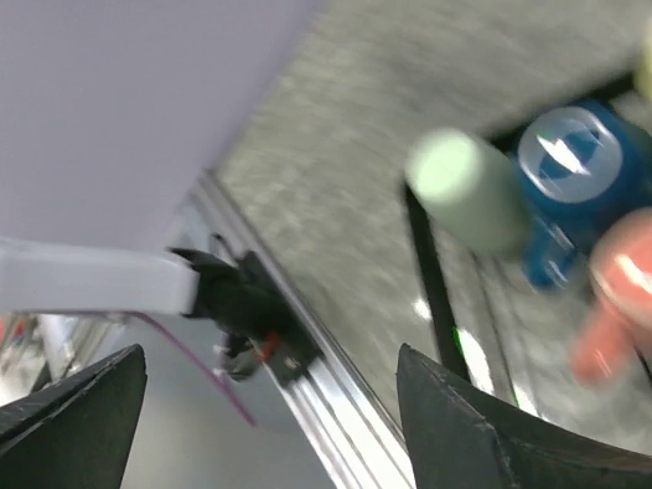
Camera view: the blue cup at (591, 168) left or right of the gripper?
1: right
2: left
1
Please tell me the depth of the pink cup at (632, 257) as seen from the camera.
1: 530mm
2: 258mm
2
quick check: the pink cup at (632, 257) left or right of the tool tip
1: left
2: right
2
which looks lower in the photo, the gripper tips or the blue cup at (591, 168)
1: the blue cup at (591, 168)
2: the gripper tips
2
